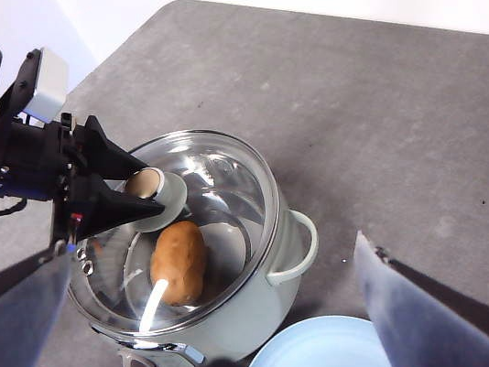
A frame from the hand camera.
Q1. Compute the distance from the fingertips to the plate @ 331,353.
A) 8.6 in
B) 13.7 in
A1. B

Q2. Estimate the gripper-frame move that brings the fingertips to the potato @ 179,257.
A) 1.5 in to the left, 6.6 in down, 10.2 in forward
B) 1.5 in to the left, 6.6 in up, 10.2 in forward
C) 1.5 in to the right, 6.6 in down, 10.2 in forward
D) 1.5 in to the right, 6.6 in up, 10.2 in forward
A2. A

Q3. left shift needed to align gripper with the lid @ 232,192?
A) Yes
B) No
A3. B

